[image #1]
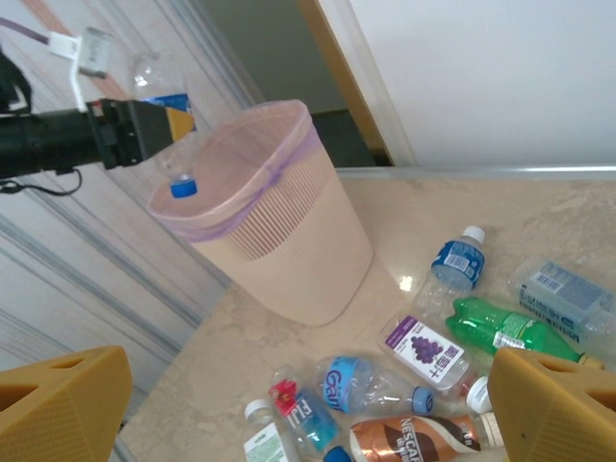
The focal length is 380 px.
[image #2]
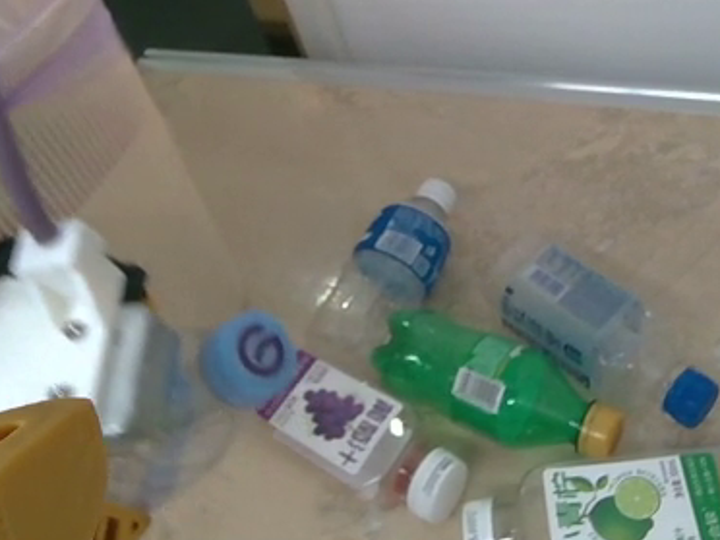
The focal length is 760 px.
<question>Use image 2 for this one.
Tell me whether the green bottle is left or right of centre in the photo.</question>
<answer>right</answer>
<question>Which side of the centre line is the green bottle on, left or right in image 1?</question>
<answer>right</answer>
